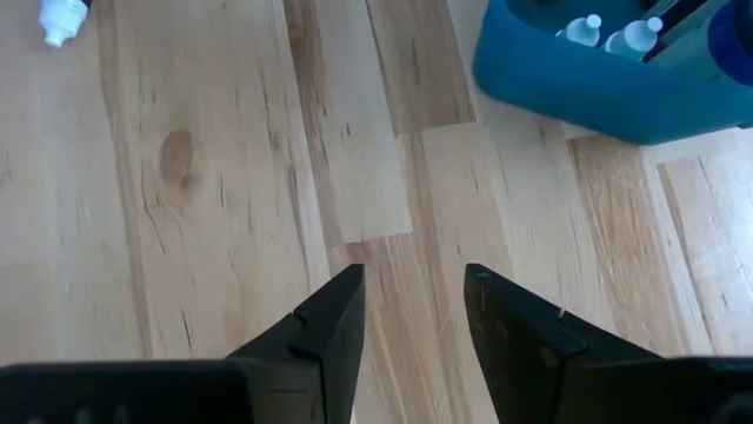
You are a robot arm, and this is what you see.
- In the robot's wrist image, does the tool tip move up or down to aim at the box at (588, 81)?
- Up.
- Give the lateral move that would center the gripper on the box at (588, 81). In centimetres, please. Spell it out.
- Right seven centimetres.
- How much reach is still needed along the approach axis to get level with the box at (588, 81)? In centimetres, please. Spell it out.
- Seven centimetres.
